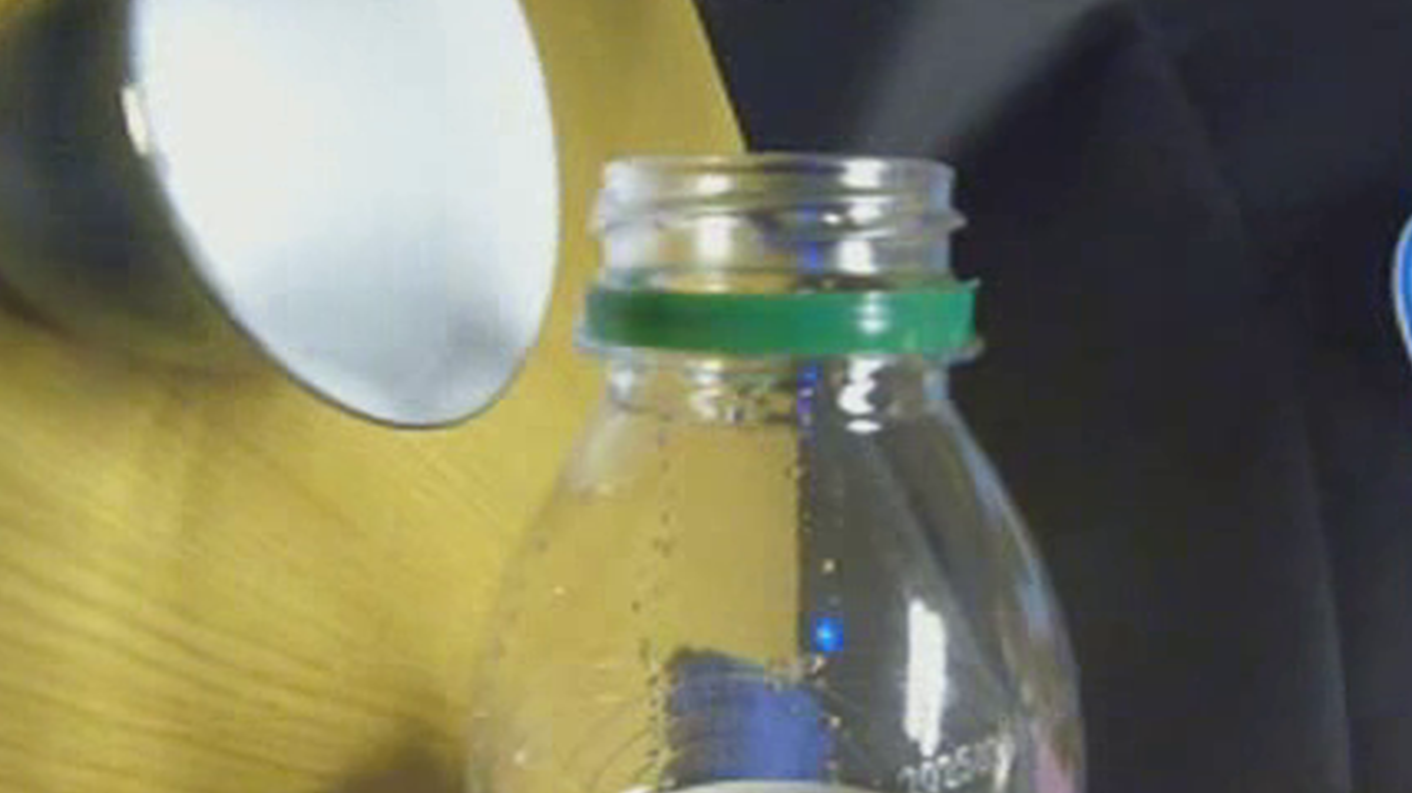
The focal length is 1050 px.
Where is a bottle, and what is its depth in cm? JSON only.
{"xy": [772, 712], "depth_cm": 8.8}
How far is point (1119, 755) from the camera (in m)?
0.48
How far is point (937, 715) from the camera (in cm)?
9.0
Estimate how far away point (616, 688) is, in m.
0.09
